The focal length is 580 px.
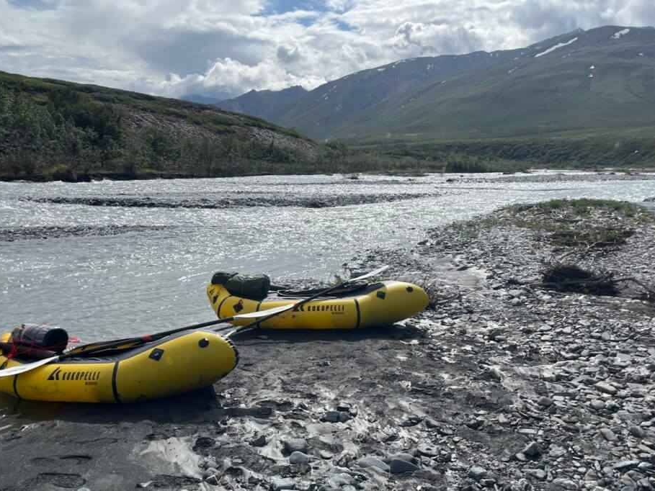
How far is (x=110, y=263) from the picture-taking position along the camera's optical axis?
60.5ft

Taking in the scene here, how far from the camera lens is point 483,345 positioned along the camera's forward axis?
989cm

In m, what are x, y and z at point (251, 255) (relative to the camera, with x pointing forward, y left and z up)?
(20.05, 2.64, -0.36)

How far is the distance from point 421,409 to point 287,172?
218ft

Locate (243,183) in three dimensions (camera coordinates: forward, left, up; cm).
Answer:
(5464, 793, 586)

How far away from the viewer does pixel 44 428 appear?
725 cm

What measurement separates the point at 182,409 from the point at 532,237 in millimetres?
16420

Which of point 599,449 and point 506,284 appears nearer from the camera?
point 599,449

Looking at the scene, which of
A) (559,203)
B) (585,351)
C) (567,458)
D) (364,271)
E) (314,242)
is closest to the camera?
(567,458)

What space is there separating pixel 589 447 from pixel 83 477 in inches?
211

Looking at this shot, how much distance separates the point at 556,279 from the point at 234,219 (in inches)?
739

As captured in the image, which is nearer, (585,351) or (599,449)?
(599,449)

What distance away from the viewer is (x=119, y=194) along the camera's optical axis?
38.5 meters

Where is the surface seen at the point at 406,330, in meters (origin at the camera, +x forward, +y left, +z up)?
(11.15, -1.52, -1.64)

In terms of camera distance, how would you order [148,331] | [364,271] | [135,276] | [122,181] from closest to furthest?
[148,331], [364,271], [135,276], [122,181]

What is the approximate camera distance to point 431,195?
1786 inches

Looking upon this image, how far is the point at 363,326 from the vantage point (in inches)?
443

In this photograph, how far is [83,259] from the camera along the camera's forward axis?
18.8m

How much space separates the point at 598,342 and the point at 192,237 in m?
17.1

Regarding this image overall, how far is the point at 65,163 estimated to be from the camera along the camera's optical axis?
171 ft

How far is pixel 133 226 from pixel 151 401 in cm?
1907

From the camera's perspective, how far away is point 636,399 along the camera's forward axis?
722 centimetres
